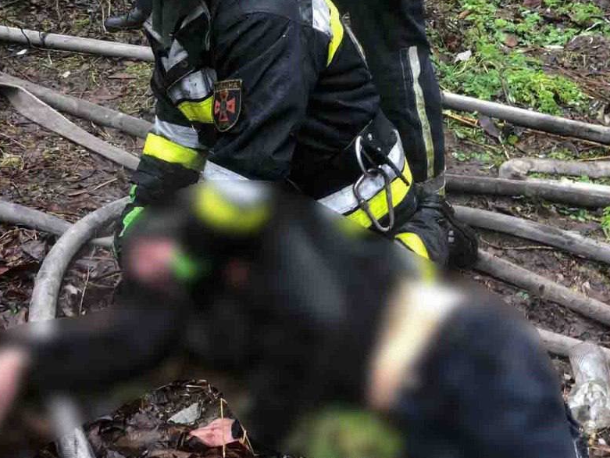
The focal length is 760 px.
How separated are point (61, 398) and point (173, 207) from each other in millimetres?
470

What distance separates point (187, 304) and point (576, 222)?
3111mm

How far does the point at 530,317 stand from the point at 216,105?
6.24 ft

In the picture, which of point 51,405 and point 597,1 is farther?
point 597,1

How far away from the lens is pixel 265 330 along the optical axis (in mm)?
1422

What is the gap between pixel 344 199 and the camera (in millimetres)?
2655

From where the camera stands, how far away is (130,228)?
7.75 feet

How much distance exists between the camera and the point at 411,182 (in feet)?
9.61

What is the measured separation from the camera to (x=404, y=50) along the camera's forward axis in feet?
11.3

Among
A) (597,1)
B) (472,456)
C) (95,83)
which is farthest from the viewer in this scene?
(597,1)

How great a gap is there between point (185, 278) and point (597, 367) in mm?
2210

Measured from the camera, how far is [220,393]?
2.85m

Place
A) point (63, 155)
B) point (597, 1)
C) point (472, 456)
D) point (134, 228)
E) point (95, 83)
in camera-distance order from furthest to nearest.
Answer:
point (597, 1)
point (95, 83)
point (63, 155)
point (134, 228)
point (472, 456)

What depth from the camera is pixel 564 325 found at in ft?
11.2

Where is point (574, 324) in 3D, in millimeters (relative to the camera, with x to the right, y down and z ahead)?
(1230, 437, 3407)

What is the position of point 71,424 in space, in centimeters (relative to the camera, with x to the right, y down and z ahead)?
(-67, 56, 219)

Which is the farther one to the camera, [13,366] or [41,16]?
[41,16]

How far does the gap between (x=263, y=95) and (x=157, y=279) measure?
0.97 meters

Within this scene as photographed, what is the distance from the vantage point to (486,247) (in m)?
3.81

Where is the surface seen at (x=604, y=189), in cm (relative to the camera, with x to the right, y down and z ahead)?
(163, -21, 408)

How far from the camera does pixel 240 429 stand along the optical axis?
108 inches

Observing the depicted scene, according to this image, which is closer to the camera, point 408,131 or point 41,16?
point 408,131

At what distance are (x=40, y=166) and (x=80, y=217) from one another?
57cm
